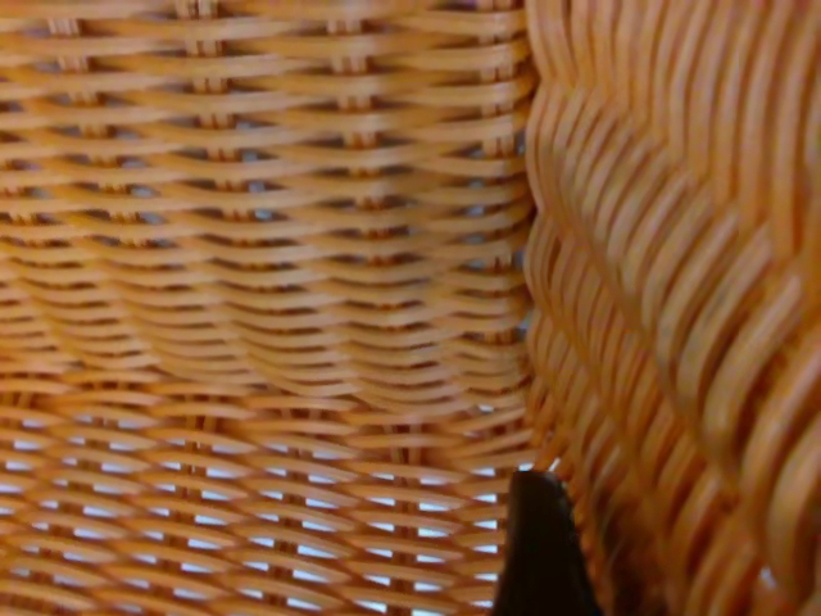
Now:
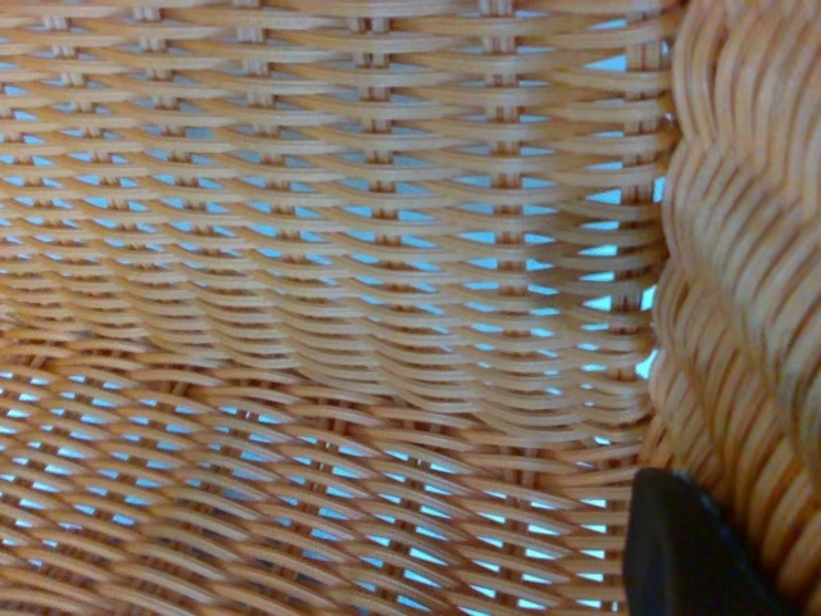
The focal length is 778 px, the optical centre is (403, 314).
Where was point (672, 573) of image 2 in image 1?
on the gripper
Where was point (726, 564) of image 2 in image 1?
on the gripper
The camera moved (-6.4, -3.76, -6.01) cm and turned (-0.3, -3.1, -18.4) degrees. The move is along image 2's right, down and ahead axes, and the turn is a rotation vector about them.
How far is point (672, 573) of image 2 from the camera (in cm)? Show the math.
Same point in image 1: it moves with the camera, so can't triangulate
Depth ~ 9.4 cm
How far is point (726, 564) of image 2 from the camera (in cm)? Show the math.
Same point in image 1: it moves with the camera, so can't triangulate
Depth ~ 9.6 cm
